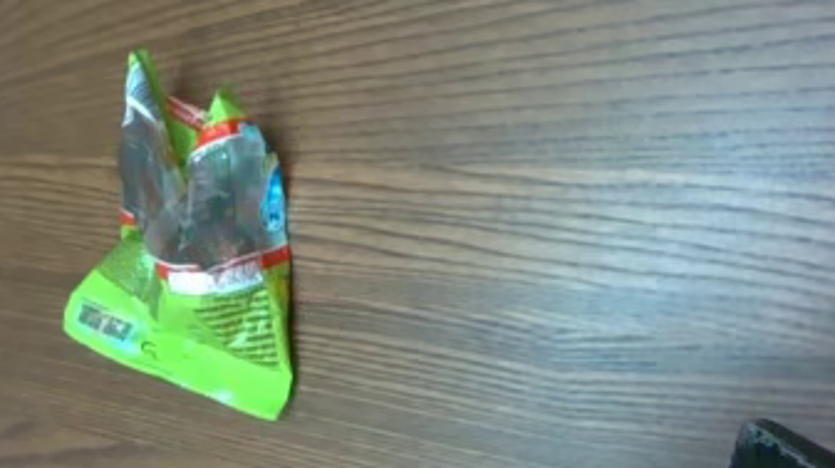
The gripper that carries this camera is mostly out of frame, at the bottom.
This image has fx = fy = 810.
The green snack bag near (177,308) lies ahead of the gripper tips, along the gripper axis, by 27.1 cm.
The lateral offset of the green snack bag near (177,308) from the gripper fingertips is 8.1 cm to the left.
